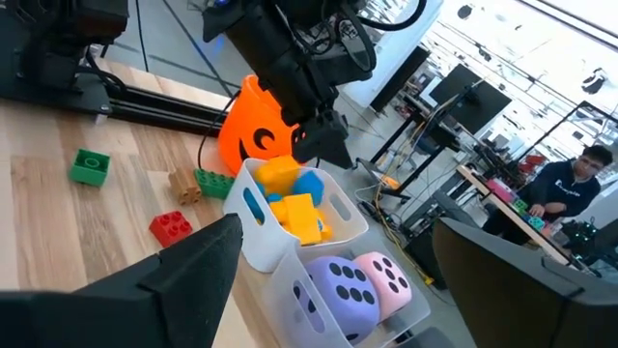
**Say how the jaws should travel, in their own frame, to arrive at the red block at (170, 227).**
Shift 16.4 centimeters to the left, 11.9 centimeters down and 20.6 centimeters forward.

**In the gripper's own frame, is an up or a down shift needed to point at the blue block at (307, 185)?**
Shift down.

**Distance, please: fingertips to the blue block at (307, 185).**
It measures 35.7 centimeters.

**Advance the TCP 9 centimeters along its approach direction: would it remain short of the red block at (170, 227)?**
yes

